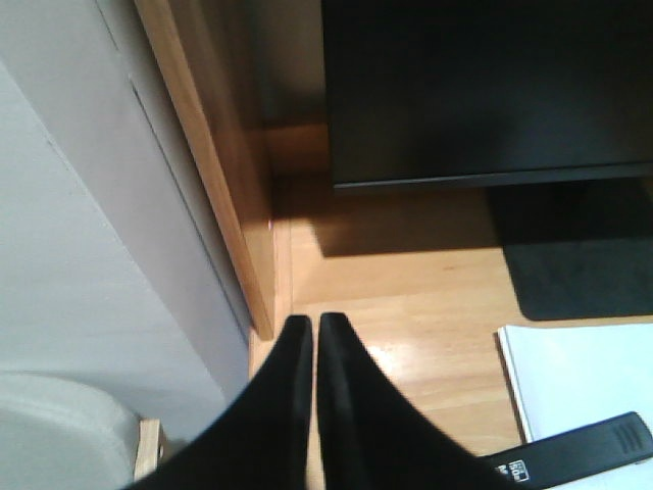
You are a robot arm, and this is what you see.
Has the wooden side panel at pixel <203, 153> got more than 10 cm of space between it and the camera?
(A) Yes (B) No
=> (A) Yes
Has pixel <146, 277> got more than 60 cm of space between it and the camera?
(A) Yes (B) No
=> (B) No
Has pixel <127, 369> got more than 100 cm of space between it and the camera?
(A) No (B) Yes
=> (A) No
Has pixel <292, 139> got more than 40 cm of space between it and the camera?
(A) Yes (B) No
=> (A) Yes
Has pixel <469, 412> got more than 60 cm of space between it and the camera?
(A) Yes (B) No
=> (B) No
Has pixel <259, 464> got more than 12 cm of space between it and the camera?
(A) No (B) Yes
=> (A) No
